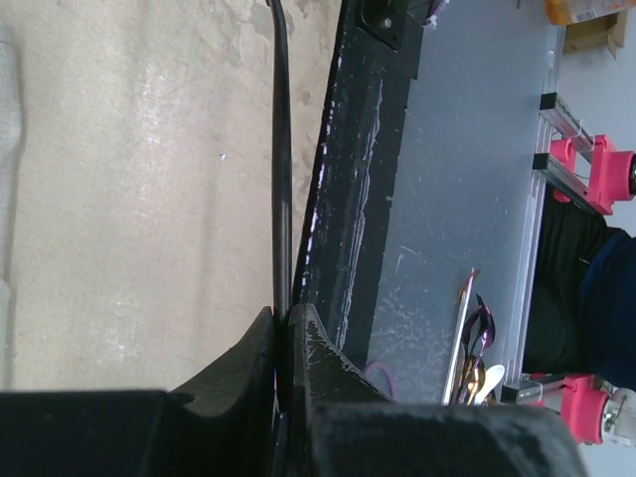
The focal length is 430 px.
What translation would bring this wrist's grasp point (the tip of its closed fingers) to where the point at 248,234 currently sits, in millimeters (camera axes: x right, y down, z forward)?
(-49, -30, 211)

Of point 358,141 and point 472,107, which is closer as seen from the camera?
point 358,141

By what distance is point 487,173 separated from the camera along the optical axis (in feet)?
2.14

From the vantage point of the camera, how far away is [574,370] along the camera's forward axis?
972 millimetres

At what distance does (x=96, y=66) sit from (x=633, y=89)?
9.129ft

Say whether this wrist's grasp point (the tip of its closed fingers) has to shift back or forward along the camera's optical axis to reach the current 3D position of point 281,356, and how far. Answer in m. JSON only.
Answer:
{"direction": "back", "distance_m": 0.047}

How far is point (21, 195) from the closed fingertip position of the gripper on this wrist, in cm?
19.5

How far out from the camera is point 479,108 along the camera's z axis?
2.045 ft

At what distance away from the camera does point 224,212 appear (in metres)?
0.34

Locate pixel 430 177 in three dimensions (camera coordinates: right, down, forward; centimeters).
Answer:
(14.2, -7.7, 54.1)

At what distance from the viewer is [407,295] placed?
20.44 inches

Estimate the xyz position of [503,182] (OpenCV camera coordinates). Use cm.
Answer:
(30.0, -9.1, 69.2)

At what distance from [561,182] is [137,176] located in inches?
32.04

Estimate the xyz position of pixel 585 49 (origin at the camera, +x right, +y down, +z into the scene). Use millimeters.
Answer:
(1499, -1059, 2390)

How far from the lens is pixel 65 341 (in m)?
0.26

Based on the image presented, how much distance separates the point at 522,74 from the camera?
0.72 meters

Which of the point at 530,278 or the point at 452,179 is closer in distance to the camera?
the point at 452,179

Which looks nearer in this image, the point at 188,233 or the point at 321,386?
the point at 321,386

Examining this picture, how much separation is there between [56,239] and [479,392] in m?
0.60

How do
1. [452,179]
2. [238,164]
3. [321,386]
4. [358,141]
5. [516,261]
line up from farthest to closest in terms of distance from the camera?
1. [516,261]
2. [452,179]
3. [358,141]
4. [238,164]
5. [321,386]

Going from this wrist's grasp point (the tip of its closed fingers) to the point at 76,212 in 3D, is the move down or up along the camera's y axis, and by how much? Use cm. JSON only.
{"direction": "up", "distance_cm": 4.3}

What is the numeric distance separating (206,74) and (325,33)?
144 mm

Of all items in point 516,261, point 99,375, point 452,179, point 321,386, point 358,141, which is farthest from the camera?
point 516,261

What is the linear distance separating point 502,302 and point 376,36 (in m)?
0.48

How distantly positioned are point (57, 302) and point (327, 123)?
10.81 inches

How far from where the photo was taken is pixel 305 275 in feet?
1.32

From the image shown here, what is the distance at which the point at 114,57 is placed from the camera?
27.5 cm
